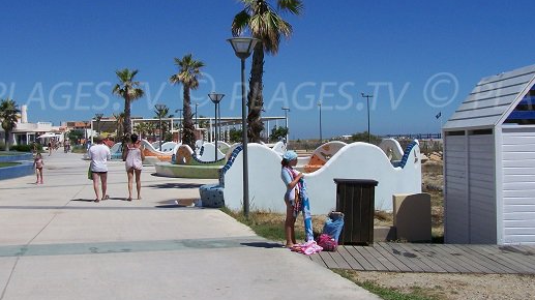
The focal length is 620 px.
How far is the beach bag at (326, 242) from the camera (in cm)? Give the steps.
Edge pixels: (316, 242), (337, 242)
Real size: about 27.3 cm
Size in the image = 337 - 316 = 21 px
Distance from the camera = focal length * real size / size in the image = 620 * 27.3 / 21 = 806.0 cm
